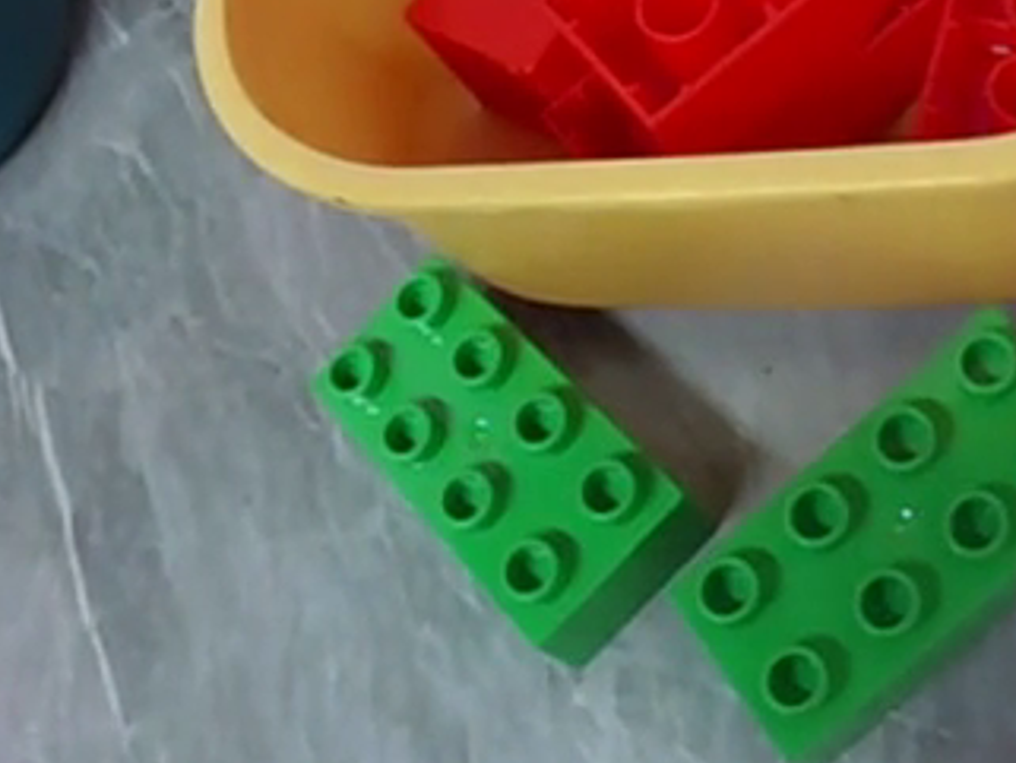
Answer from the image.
For the green brick located at column 470, row 419, the width is 0.029 m.
The camera is separated from the green brick located at column 470, row 419 by 0.209 m.
